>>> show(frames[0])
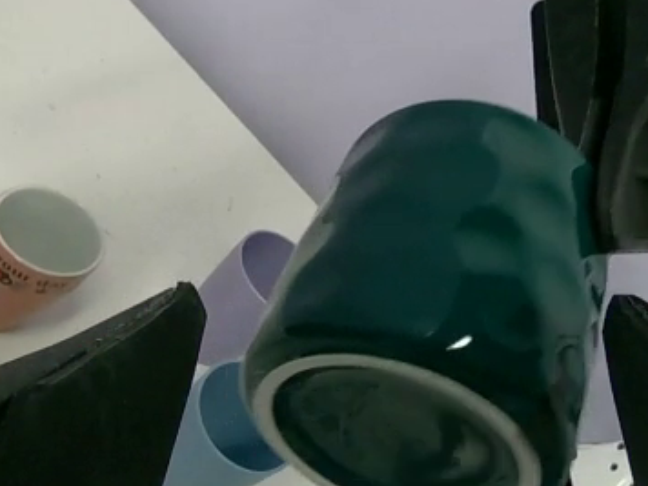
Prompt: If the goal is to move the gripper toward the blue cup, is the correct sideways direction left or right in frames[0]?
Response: left

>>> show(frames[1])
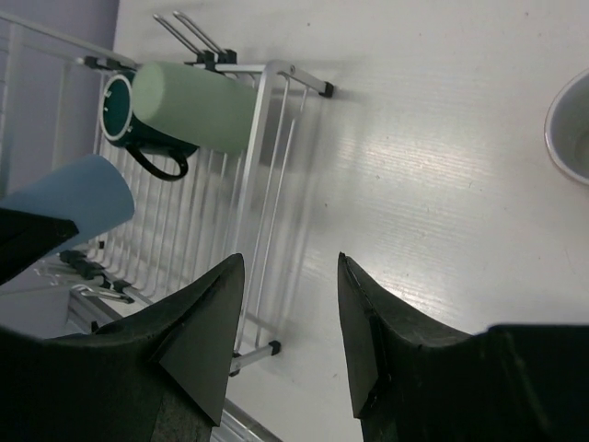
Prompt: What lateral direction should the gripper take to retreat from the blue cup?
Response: right

